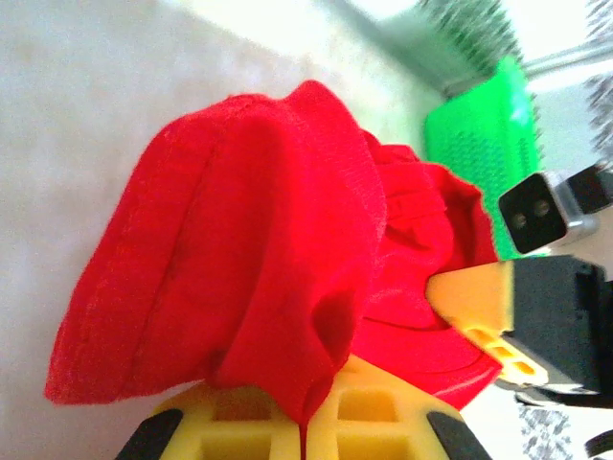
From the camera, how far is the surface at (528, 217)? 0.225 metres.
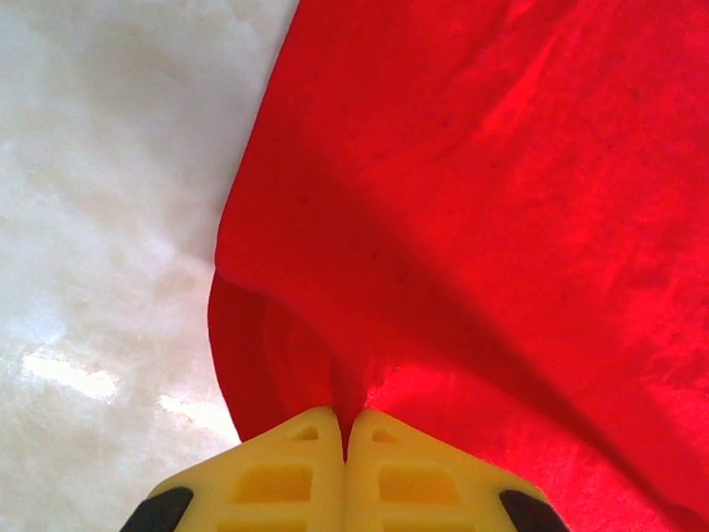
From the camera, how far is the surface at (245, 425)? 0.180 metres.
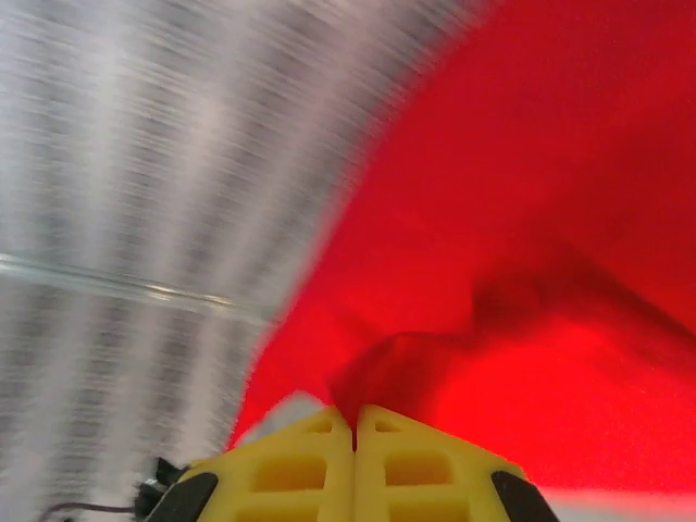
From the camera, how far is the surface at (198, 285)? 0.996 metres.
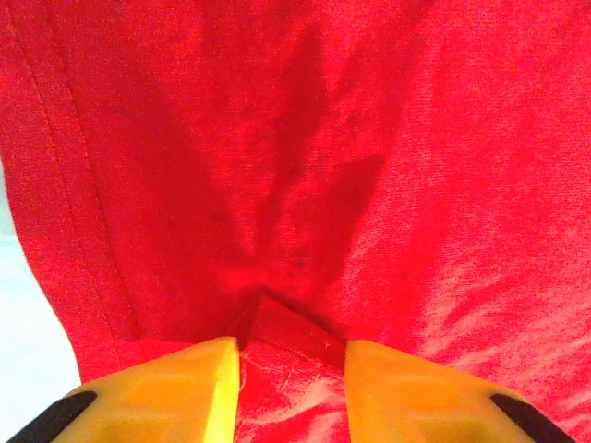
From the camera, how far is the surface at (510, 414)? 0.059 metres.
